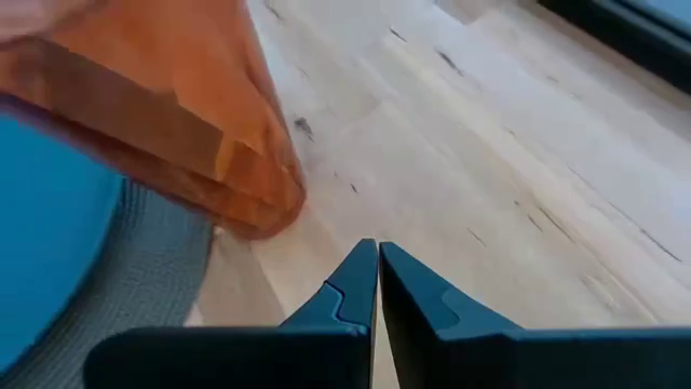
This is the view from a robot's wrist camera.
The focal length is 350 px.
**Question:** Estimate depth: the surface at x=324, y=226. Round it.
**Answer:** 8 inches

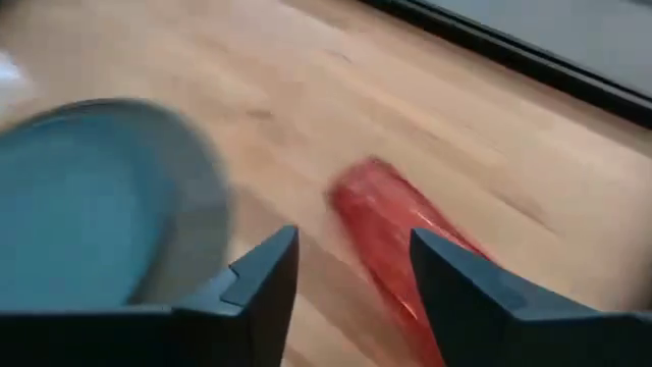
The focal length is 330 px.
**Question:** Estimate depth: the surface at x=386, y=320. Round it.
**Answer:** 10 inches

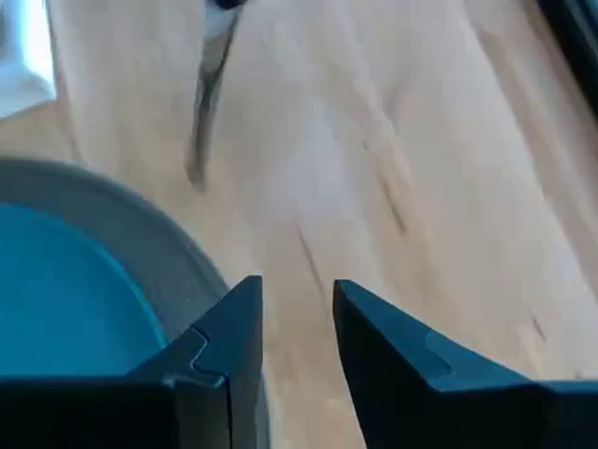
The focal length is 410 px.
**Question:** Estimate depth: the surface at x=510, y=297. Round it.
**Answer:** 11 inches

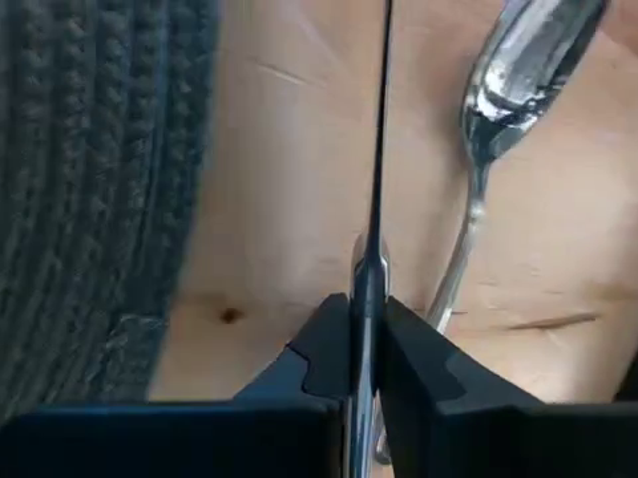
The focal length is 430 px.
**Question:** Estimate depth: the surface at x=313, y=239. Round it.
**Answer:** 4 inches

